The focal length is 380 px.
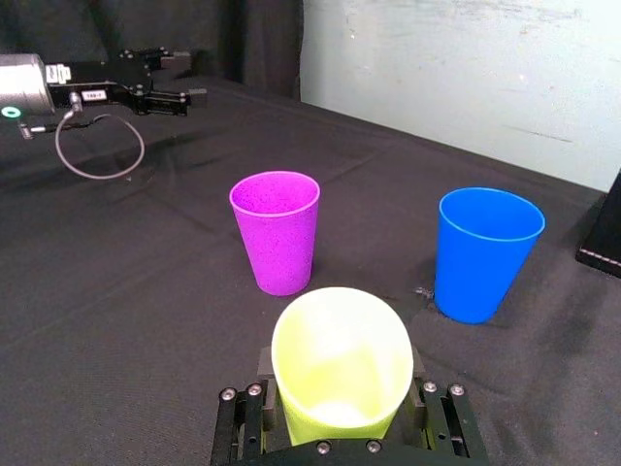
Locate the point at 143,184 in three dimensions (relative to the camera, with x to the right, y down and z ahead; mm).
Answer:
(-206, -65, 459)

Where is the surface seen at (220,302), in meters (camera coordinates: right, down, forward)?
(-0.073, 0.049, 0.298)

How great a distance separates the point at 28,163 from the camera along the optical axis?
0.52 metres

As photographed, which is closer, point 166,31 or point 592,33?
point 592,33

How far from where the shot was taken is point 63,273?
1.085ft

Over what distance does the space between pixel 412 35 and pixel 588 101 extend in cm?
35.2

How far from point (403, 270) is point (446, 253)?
0.251ft

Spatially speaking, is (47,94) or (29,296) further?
(47,94)

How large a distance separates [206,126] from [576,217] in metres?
0.52

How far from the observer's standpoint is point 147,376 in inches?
9.67

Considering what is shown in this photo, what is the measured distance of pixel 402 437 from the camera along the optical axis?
0.20 metres

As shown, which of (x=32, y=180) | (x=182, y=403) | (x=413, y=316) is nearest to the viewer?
(x=182, y=403)

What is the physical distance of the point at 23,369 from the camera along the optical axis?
9.93 inches

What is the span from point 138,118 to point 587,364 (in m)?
0.69

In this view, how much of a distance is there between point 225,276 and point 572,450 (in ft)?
0.85

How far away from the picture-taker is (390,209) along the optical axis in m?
0.40

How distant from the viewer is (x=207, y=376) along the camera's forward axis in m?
0.24

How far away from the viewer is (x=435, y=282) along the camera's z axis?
28.4 cm

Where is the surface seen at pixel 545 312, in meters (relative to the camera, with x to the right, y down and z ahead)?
(0.172, 0.054, 0.282)

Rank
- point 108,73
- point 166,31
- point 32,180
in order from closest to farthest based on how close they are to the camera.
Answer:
point 108,73
point 32,180
point 166,31

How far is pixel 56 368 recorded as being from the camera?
0.25 metres

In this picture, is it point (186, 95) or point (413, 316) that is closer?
point (413, 316)

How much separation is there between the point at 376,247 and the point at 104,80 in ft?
1.05
